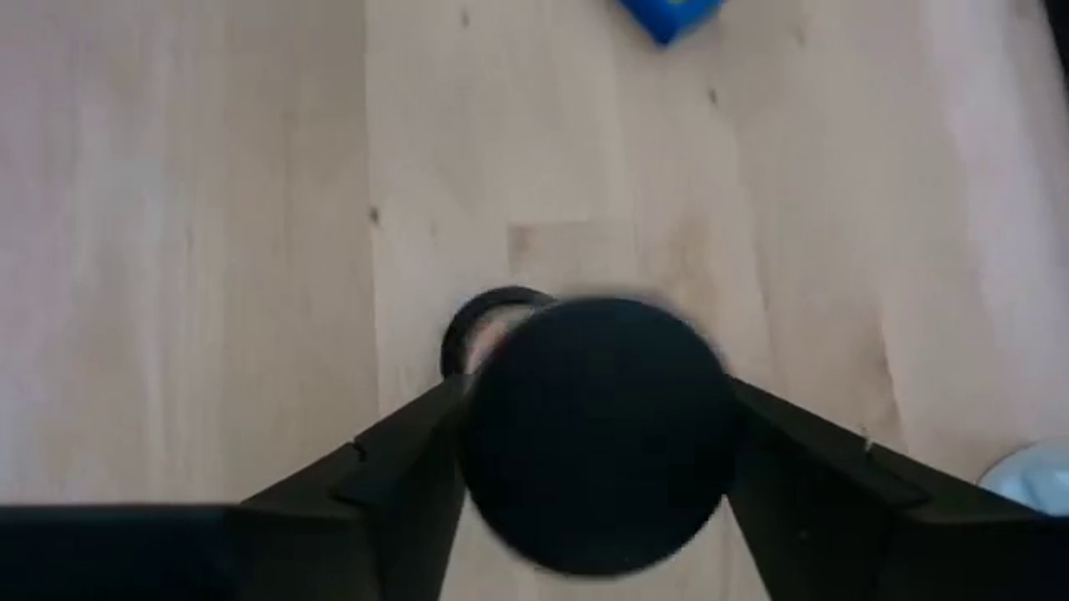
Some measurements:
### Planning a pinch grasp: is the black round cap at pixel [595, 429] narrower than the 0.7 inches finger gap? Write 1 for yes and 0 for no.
0

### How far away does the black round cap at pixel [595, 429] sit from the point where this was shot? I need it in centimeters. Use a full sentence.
Along the camera's viewing axis, the black round cap at pixel [595, 429] is 7.5 centimeters out.

